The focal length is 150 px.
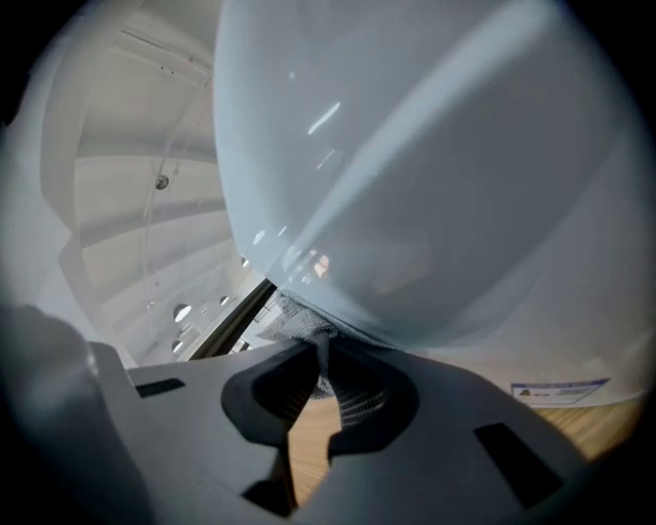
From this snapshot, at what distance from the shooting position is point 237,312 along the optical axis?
52.1cm

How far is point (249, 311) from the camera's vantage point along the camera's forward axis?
555 millimetres

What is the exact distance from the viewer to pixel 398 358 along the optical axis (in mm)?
57
